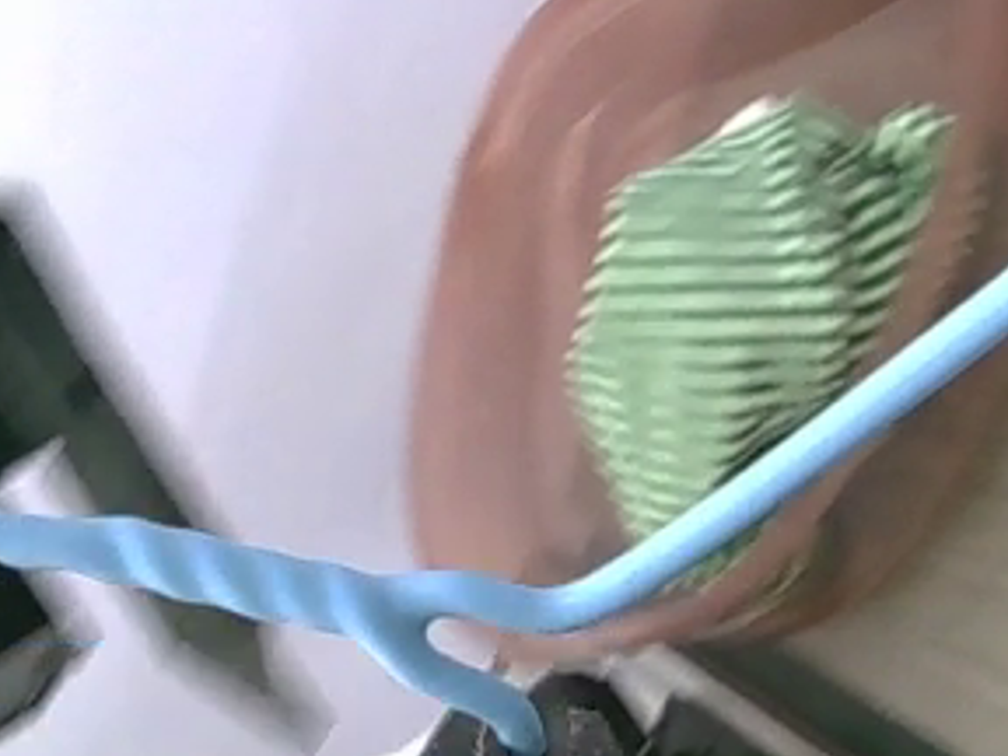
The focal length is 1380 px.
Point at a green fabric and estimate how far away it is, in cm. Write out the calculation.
Pixel: (750, 260)
Endpoints: (574, 407), (949, 130)
Size in the image = √((949 − 574)² + (407 − 130)²) = 466 px
Physical size ≈ 17.0 cm
Distance = focal length × physical size / size in the image = 1380 × 17.0 / 466 = 50.3 cm
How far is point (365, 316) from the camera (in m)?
0.790
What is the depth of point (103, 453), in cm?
25.8
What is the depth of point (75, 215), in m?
0.710
